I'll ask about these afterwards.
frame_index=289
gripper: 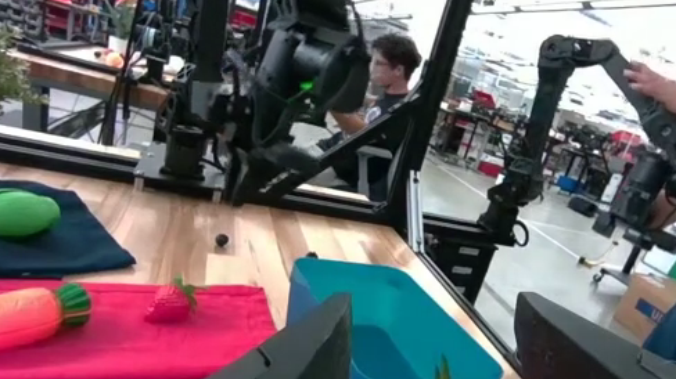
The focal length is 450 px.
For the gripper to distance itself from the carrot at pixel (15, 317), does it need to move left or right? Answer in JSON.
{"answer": "right"}
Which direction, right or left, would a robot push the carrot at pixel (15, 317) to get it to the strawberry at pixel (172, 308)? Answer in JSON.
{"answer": "right"}
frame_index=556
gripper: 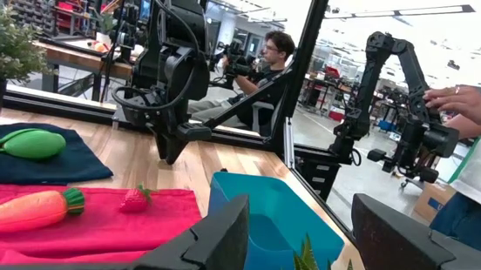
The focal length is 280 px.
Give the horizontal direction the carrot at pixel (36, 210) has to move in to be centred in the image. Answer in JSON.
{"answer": "right"}
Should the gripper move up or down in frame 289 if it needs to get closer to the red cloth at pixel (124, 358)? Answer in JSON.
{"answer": "down"}
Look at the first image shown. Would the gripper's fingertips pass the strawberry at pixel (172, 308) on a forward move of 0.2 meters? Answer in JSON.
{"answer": false}
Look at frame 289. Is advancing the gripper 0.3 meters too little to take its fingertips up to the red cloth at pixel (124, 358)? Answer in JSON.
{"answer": false}
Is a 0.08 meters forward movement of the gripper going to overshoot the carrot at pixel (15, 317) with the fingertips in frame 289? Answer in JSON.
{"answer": false}
